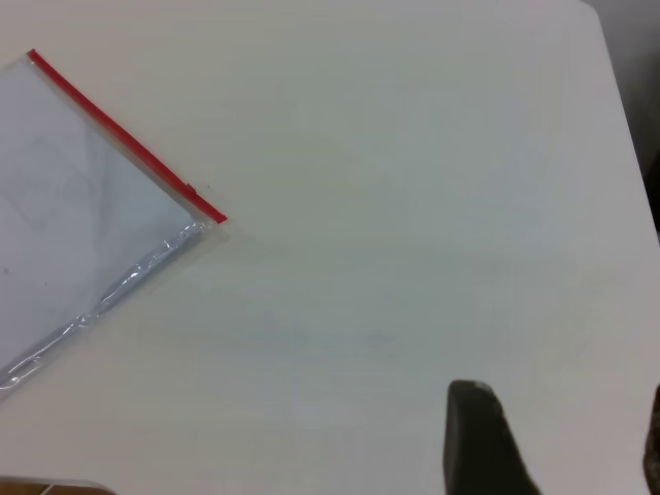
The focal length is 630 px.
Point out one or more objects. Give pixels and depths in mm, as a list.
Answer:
- bag [73, 238]: 543 mm

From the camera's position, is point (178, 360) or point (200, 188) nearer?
point (178, 360)

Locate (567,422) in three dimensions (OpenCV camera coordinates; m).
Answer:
(0.181, 0.126, 0.470)

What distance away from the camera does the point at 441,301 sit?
1.706ft

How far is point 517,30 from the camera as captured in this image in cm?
69.3

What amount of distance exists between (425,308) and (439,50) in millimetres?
310

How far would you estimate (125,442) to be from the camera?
18.04 inches

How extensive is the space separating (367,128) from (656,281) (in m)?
0.291

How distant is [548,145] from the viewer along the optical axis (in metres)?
0.608

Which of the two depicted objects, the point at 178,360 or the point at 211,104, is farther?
the point at 211,104

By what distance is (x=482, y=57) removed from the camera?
0.670 m

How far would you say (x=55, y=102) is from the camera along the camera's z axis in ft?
2.043

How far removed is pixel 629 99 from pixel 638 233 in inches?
19.75

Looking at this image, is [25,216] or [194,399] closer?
[194,399]

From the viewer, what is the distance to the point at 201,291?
0.522 metres

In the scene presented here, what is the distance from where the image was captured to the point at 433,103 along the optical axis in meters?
0.634

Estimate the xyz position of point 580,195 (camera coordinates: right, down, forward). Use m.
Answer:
(0.234, -0.053, 0.579)

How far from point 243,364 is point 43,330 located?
162 mm
